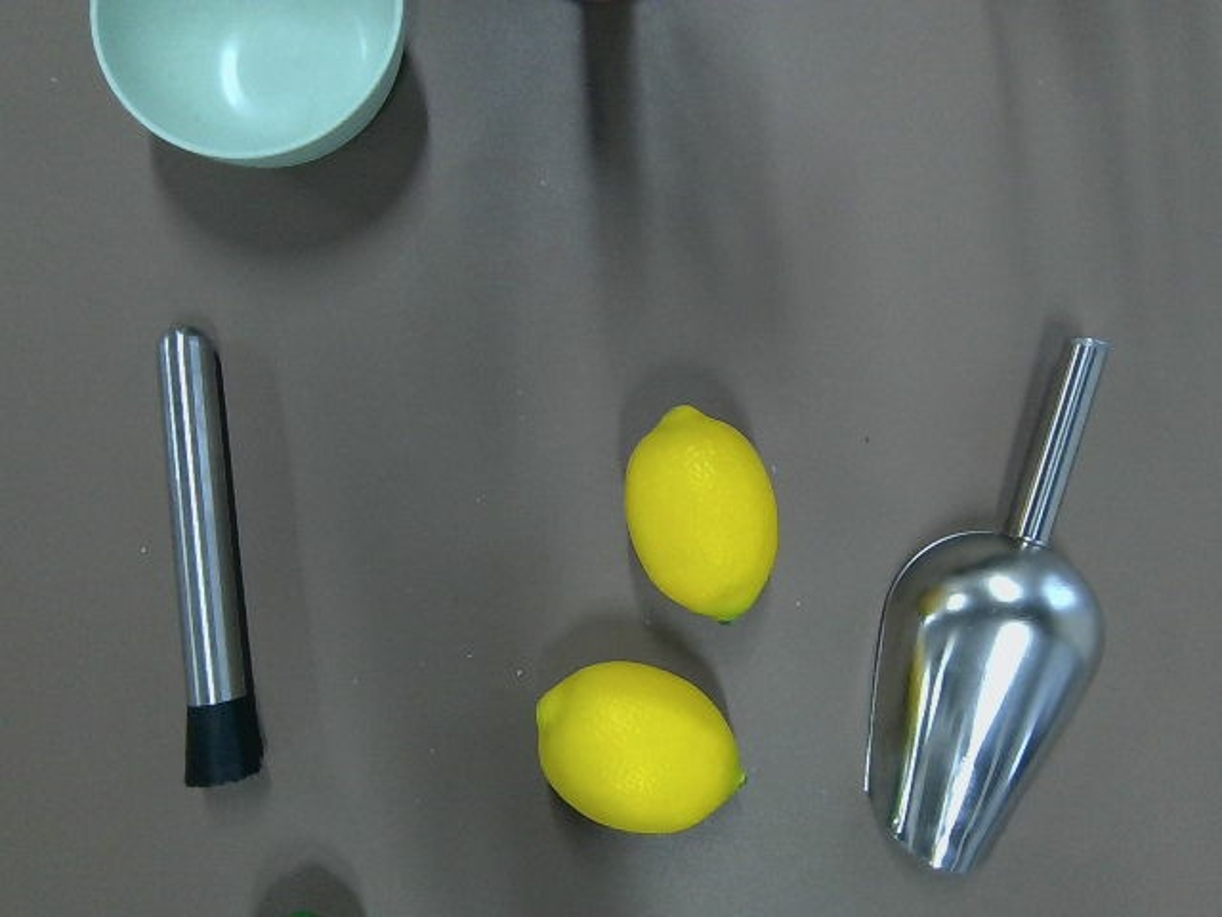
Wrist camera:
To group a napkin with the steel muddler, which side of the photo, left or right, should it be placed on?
left

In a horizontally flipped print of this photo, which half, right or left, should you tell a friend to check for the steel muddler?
right

